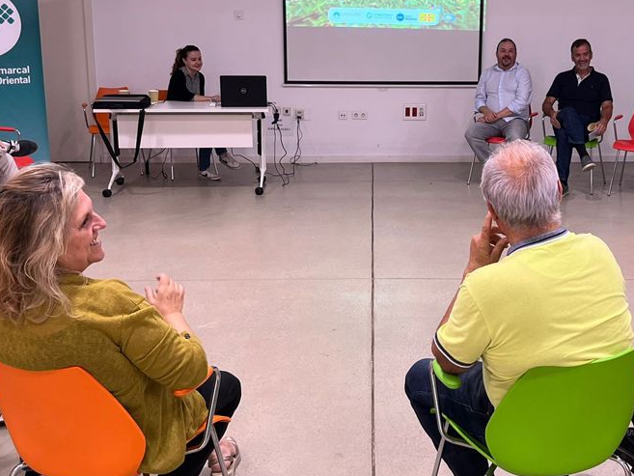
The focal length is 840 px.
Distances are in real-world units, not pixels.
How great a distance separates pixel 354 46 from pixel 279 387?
556 centimetres

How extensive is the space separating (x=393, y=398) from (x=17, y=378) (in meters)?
1.80

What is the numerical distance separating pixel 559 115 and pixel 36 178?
20.6ft

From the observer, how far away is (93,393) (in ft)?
6.70

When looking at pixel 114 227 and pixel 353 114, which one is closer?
pixel 114 227

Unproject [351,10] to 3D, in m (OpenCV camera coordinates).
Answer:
(0.36, -2.33, 8.45)

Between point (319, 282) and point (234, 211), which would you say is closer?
point (319, 282)

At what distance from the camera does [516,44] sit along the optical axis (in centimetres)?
844

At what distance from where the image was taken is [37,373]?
2043 mm

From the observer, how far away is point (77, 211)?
2.11 m

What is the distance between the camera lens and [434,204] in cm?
687

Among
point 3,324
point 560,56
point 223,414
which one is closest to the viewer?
point 3,324

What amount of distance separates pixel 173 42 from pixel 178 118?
1766mm

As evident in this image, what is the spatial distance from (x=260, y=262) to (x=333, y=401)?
1.98 meters

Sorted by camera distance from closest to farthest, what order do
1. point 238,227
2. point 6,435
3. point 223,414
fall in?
point 223,414 < point 6,435 < point 238,227

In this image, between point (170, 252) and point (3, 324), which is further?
point (170, 252)

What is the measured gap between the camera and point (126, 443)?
214cm

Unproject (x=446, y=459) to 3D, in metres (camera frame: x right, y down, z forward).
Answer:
(0.40, 0.68, 2.58)

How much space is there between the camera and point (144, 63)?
28.5 ft

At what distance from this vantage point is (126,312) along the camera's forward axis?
208 cm

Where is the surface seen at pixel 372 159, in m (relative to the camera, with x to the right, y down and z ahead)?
(0.59, -0.83, 8.85)

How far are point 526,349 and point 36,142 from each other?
6.22 m

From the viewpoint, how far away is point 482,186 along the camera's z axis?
2307 millimetres
